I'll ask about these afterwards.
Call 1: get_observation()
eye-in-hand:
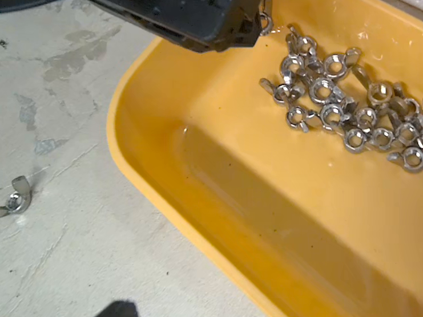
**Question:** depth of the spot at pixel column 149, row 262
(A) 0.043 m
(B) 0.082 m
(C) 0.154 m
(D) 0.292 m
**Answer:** D

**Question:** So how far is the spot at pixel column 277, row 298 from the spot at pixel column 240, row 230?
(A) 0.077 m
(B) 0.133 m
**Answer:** A

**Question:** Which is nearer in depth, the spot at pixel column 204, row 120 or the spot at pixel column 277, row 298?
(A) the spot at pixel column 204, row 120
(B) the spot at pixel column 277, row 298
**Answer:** B

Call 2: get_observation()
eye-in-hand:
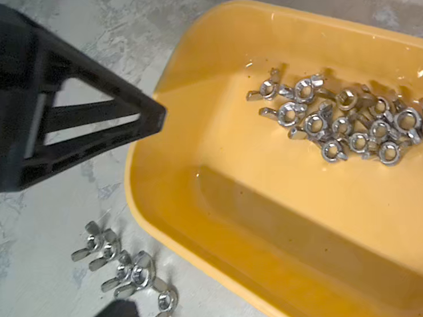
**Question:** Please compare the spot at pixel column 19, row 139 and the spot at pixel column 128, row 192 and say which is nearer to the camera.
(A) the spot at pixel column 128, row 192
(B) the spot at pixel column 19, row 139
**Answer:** B

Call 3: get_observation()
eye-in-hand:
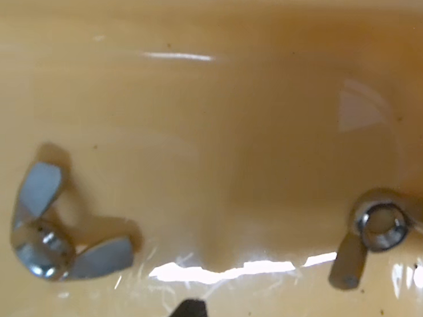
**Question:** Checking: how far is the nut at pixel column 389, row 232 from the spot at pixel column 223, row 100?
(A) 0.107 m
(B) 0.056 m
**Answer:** B

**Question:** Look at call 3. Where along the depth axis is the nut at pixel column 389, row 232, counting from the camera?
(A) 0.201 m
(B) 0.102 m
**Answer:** B

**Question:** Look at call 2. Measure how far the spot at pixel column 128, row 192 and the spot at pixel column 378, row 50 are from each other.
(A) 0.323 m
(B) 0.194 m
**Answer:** B

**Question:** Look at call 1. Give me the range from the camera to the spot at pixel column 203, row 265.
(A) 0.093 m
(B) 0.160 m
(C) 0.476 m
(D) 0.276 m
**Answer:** D

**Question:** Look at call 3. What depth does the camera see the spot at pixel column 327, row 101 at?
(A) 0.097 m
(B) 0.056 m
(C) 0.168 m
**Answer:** A

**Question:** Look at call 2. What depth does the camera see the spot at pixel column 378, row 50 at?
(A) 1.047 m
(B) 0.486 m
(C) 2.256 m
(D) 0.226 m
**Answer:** D

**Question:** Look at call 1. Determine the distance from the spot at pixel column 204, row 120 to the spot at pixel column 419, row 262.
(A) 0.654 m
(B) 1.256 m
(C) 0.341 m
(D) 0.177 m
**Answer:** D

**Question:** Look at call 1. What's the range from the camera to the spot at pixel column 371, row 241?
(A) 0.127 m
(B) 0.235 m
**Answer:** B

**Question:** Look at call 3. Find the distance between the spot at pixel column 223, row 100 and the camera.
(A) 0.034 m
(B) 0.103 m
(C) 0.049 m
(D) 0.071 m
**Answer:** B

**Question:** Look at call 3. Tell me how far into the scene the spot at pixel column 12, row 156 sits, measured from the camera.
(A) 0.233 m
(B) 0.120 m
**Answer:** B

